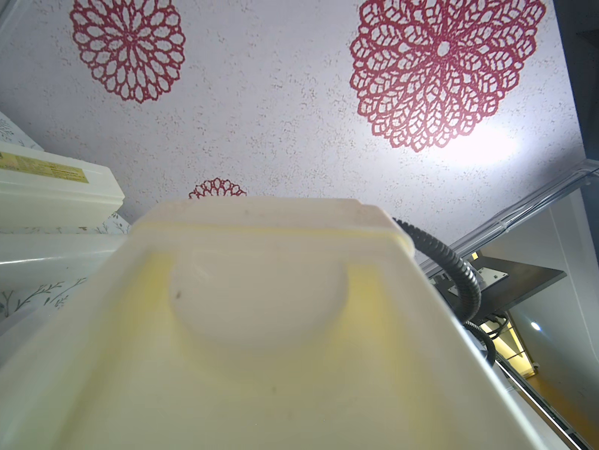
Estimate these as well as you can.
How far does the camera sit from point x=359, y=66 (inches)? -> Maybe 21.6 in.
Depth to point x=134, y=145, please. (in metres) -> The depth is 0.521 m.
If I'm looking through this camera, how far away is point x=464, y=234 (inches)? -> Approximately 30.7 in.
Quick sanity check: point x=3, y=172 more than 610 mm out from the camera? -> no
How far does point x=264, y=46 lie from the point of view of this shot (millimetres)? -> 496 mm.
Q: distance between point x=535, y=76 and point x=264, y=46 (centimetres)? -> About 59.3 cm apart.
